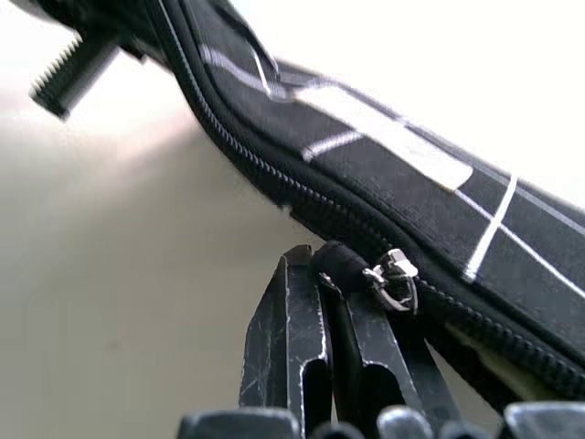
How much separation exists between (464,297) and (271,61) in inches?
3.92

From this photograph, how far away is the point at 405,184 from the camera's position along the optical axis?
0.282ft

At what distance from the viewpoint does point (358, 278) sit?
7.1 cm

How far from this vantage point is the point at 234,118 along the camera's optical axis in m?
0.088

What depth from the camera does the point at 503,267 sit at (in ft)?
0.250

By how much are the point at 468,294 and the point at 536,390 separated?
0.021 m

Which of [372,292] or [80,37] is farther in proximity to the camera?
[80,37]

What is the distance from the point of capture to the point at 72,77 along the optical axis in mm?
142

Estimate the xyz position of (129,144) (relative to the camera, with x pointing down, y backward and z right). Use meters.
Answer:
(-0.039, -0.188, -0.083)

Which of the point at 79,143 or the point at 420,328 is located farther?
the point at 79,143

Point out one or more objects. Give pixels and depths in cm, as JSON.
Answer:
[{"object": "metal zipper slider", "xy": [393, 276], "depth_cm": 6.9}, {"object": "black pull strap", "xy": [339, 267], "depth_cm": 7.1}]

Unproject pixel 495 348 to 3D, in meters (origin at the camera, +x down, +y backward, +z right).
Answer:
(0.024, -0.067, 0.039)

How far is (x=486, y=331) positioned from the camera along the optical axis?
0.066m

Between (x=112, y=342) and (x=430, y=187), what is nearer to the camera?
(x=430, y=187)

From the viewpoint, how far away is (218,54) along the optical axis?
0.097 meters

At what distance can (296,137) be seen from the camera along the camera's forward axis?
0.087m

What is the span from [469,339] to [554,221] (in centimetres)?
5.2

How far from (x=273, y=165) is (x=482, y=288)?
5.0 centimetres
